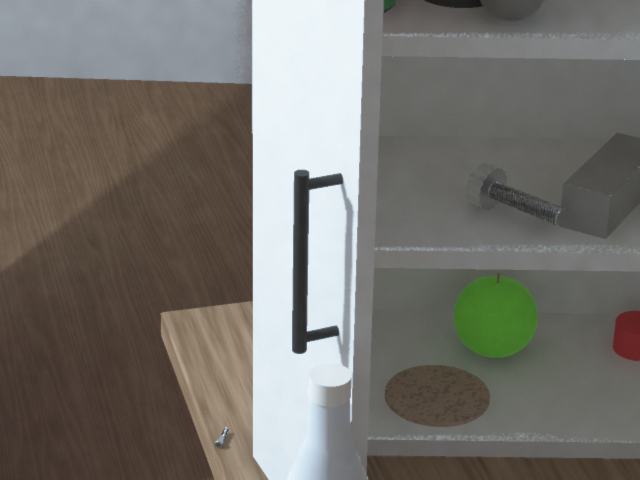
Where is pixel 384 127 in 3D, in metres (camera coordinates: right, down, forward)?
(0.059, -0.104, 1.670)

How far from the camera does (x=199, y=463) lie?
2.984 m

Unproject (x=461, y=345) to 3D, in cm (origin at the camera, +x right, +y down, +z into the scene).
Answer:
(13.4, 10.0, 171.2)

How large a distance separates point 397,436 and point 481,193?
0.744 feet

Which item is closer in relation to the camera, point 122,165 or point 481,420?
point 481,420

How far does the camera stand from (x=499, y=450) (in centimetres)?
158.0

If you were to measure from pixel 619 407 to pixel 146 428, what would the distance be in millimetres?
1559

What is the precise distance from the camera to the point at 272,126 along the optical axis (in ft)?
4.525

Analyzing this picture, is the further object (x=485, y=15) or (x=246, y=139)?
(x=246, y=139)

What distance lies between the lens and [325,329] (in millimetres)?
1322

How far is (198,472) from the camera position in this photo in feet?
9.718

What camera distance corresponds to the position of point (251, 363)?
1.709 m

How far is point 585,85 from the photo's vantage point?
165.0 cm

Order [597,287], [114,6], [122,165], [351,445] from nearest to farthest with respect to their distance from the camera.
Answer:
[351,445] < [597,287] < [122,165] < [114,6]

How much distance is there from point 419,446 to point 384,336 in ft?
0.563

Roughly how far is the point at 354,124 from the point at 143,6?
10.122 ft

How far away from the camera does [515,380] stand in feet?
5.447
